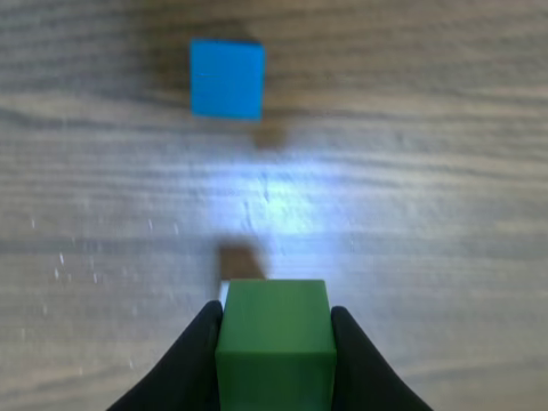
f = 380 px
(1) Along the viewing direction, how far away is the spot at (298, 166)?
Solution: 7.1 inches
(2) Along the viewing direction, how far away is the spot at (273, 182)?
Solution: 7.2 inches
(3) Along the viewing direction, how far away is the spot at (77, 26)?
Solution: 6.1 inches
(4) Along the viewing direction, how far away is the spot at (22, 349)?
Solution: 8.8 inches
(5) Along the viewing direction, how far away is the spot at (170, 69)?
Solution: 6.4 inches
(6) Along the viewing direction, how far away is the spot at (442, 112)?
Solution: 6.8 inches
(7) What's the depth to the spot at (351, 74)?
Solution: 6.5 inches
